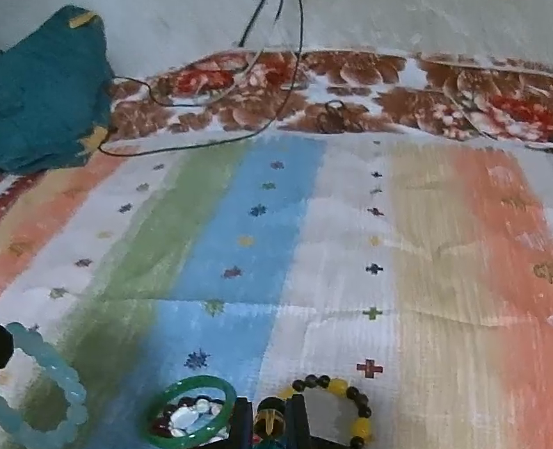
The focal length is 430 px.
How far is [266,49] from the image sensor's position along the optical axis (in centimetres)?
96.2

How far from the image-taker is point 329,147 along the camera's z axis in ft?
2.163

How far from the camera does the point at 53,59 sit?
0.939 m

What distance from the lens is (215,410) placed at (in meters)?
0.284

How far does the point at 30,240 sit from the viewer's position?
1.746ft

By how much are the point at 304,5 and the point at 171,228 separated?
26.01 inches

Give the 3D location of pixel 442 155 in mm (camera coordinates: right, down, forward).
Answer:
(249, -113, 616)

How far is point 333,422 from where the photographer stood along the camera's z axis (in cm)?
27.1

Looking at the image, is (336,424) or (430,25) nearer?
(336,424)

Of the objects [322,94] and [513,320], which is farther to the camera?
[322,94]

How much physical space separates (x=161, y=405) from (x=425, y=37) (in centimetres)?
90.0

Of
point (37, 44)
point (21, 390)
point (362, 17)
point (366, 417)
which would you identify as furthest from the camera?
point (37, 44)

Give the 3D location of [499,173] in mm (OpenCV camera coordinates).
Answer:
(320, -87, 561)

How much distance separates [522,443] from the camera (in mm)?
234

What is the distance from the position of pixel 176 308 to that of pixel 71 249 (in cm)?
20.0

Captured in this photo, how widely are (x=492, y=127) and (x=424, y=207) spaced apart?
1.072 feet

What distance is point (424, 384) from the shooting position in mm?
286
